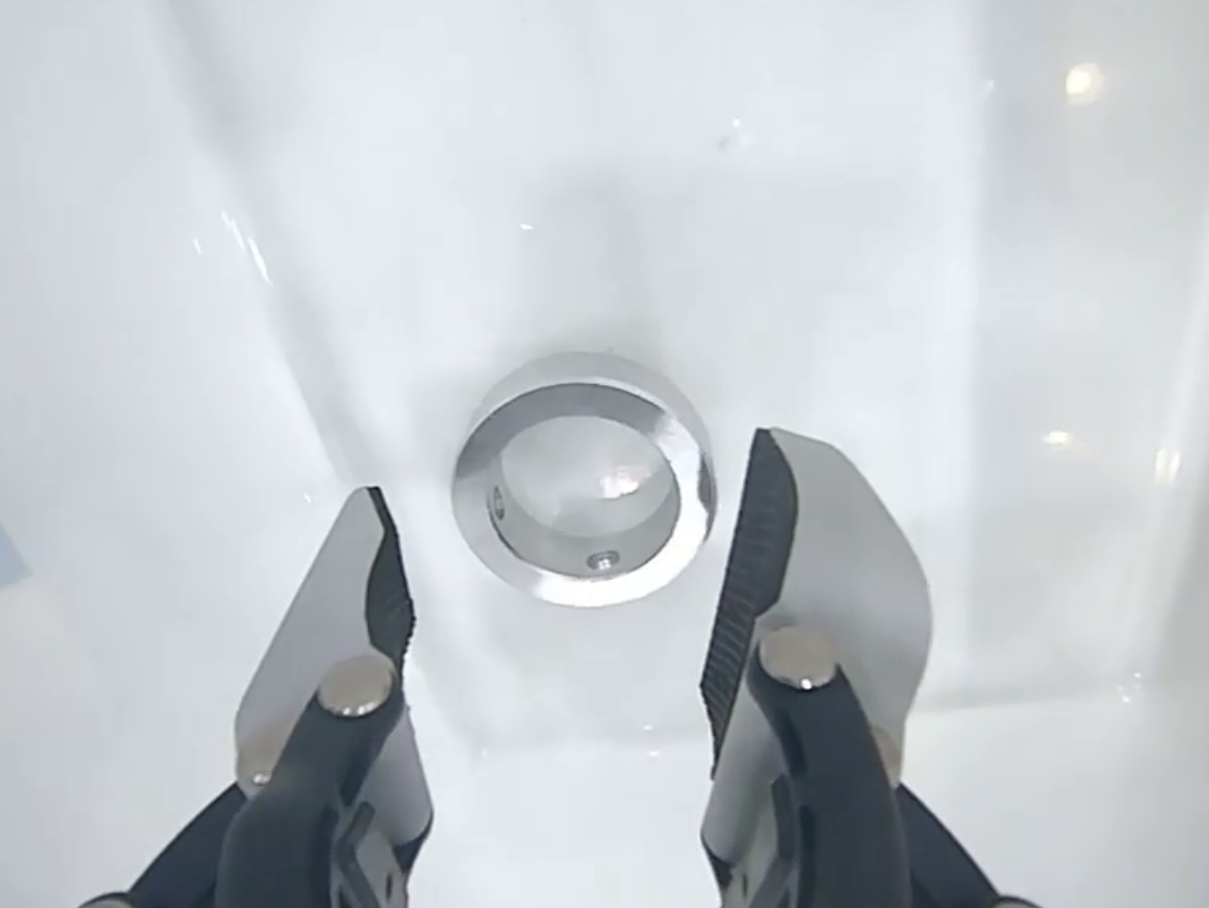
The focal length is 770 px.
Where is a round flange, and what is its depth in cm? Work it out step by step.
Location: (581, 477)
Edge pixels: (474, 424), (704, 539)
Size in pixels = sqrt((704 - 474)^2 + (539 - 424)^2) = 257 px
True size ≈ 4.9 cm
Distance = focal length * true size / size in pixels = 770 * 4.9 / 257 = 14.7 cm
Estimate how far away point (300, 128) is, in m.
0.126
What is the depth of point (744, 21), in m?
0.114
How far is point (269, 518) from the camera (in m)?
0.165
